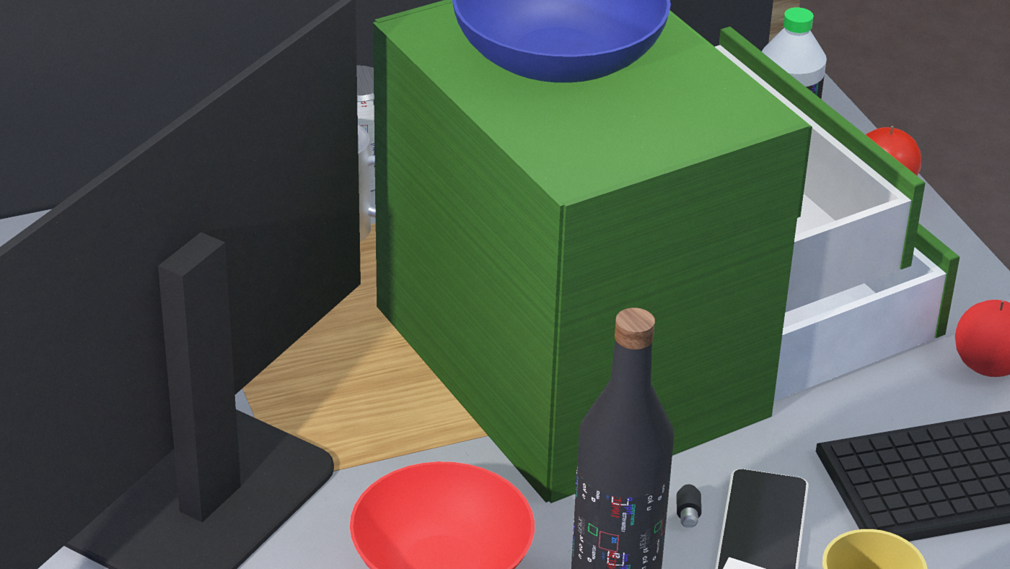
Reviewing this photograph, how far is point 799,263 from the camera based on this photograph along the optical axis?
201.6 centimetres

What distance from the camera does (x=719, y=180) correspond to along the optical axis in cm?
188.1

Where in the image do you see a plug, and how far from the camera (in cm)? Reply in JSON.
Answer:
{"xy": [688, 505], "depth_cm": 197.7}

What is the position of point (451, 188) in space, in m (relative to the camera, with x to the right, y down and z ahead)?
(-0.047, -0.085, 1.976)

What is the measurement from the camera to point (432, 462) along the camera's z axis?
196.8 cm

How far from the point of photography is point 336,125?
197.1cm

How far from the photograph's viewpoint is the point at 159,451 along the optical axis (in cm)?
190.5

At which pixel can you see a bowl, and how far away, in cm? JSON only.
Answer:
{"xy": [562, 35], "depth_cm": 200.2}

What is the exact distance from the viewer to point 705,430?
2061mm

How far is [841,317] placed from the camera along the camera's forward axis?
2092mm

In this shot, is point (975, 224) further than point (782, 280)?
Yes

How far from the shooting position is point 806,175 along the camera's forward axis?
85.56 inches

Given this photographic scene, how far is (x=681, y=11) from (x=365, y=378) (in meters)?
0.746

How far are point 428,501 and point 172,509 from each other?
0.224 metres

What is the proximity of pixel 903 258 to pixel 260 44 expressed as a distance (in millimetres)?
774

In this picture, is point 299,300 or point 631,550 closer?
point 631,550

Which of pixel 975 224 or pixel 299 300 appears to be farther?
pixel 975 224

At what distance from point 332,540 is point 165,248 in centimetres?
31.9

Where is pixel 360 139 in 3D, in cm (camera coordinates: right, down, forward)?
(-14.7, -14.7, 227.6)
